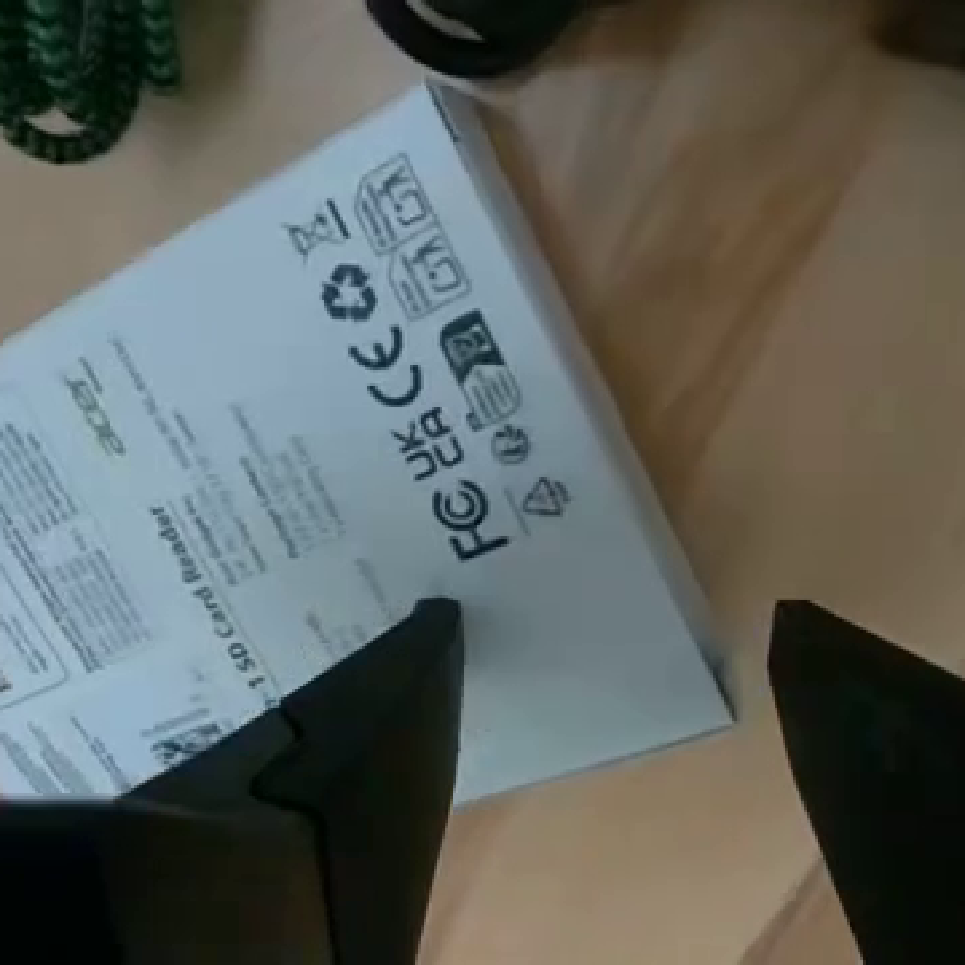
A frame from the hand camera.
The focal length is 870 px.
Query: how should the end effector move to reach the flat white labelled packet located at (247, 510), relative to itself
A) right: 1.9 in, then up: 0.6 in, then forward: 0.3 in B) left: 1.9 in, then up: 0.6 in, then forward: 0.3 in
Result: B) left: 1.9 in, then up: 0.6 in, then forward: 0.3 in
